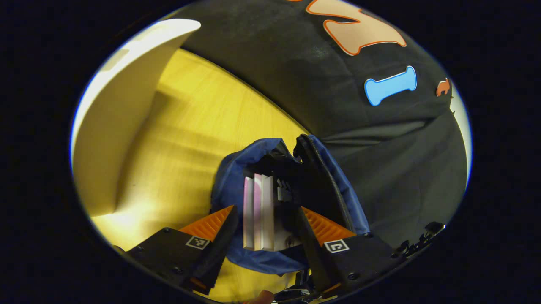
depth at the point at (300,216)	12.7 centimeters
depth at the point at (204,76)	27.7 centimeters
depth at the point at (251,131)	35.2 centimeters
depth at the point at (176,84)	20.7 centimeters
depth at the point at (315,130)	62.2 centimeters
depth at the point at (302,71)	31.6 centimeters
